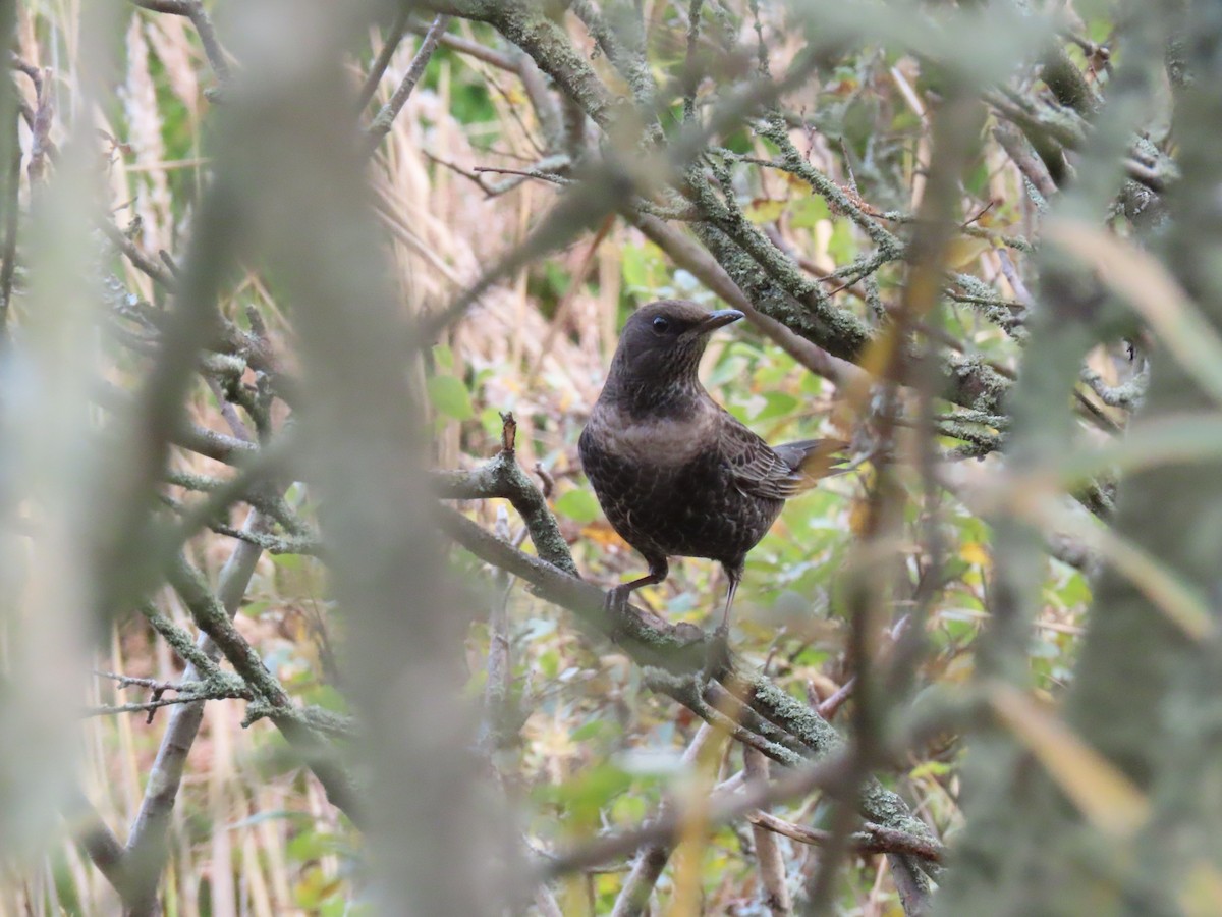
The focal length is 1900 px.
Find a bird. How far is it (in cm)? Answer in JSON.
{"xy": [685, 453], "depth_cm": 105.7}
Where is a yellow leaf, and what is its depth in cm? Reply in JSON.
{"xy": [1073, 764], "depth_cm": 49.1}
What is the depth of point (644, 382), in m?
1.077
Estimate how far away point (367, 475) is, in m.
0.478
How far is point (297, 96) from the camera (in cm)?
47.3
